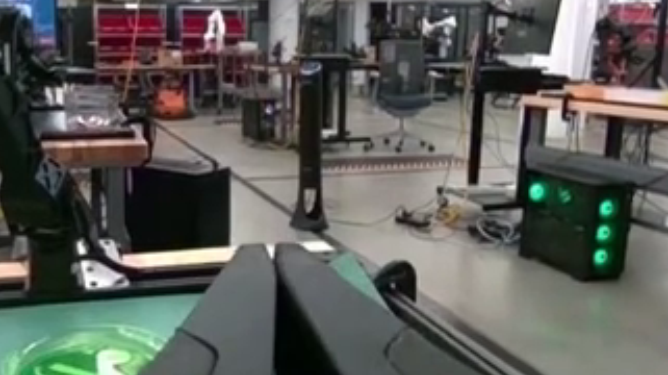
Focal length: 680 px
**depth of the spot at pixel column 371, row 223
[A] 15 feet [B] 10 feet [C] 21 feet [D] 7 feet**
A

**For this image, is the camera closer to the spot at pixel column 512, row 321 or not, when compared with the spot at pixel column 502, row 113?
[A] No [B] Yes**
B

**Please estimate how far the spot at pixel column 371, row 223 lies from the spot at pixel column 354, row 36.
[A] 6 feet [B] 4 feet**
A

